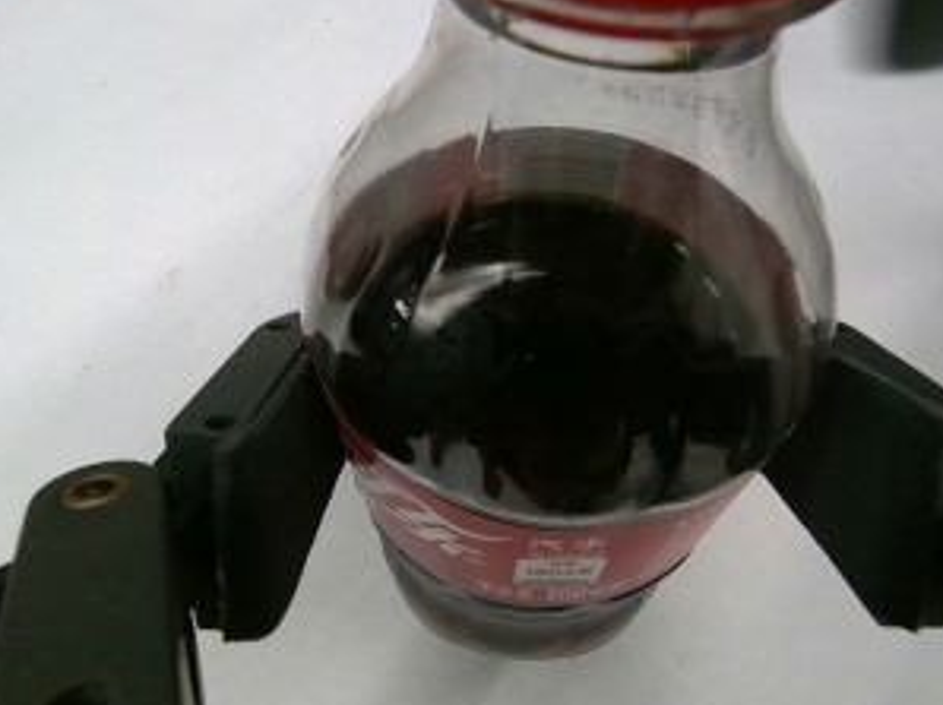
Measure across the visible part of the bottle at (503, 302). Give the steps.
True size ~ 6.3 cm
Opposite edges: (309, 292), (833, 321)
Size in the image = sqrt((833 - 309)**2 + (321 - 292)**2) = 525 px
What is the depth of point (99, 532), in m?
0.06
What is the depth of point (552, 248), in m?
0.07
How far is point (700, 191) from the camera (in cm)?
6.7
